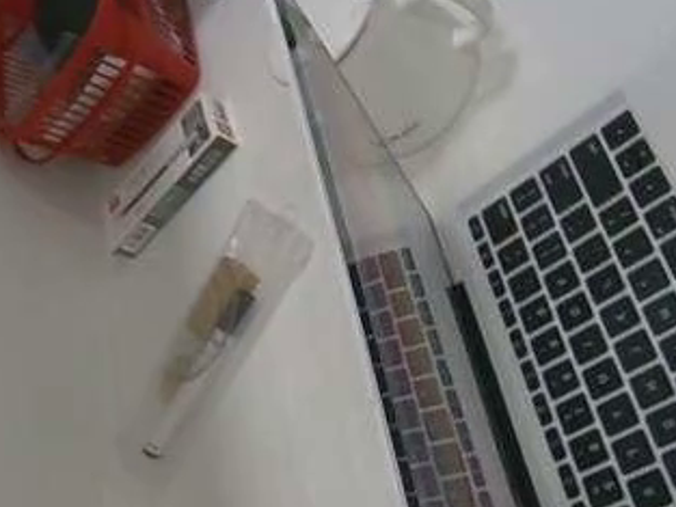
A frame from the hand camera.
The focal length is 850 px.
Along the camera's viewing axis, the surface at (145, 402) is 63.9 cm out.
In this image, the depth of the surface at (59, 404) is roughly 63.4 cm.
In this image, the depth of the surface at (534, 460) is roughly 40.4 cm.
